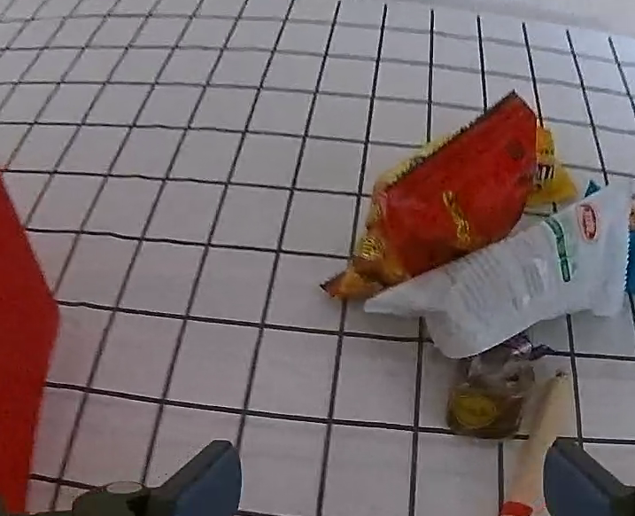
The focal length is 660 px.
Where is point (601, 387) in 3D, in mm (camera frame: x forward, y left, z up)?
(294, -136, -62)

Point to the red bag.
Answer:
[454, 209]

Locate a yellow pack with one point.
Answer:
[549, 174]

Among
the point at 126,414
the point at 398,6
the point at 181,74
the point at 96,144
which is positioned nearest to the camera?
the point at 126,414

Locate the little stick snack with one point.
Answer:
[534, 457]

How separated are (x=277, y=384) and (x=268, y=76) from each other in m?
0.24

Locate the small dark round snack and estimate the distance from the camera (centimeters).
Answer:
[485, 404], 26.2 centimeters

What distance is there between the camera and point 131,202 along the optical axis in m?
0.37

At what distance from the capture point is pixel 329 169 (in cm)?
39.0

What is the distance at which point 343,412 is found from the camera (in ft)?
0.95

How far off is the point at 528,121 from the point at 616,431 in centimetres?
15.4

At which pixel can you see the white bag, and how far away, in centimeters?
(525, 271), 27.3 centimeters

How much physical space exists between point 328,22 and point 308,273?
250mm

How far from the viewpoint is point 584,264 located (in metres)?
0.28

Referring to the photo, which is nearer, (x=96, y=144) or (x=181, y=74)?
(x=96, y=144)

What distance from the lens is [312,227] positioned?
14.18 inches

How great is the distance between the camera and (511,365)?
0.27 m

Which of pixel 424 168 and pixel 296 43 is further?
pixel 296 43

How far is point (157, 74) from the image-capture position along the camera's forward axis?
45.4 centimetres

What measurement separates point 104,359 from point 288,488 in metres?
0.11

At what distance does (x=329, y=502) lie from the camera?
26.1 centimetres

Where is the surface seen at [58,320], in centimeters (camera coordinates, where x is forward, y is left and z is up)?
(31.8, 13.2, -3.0)
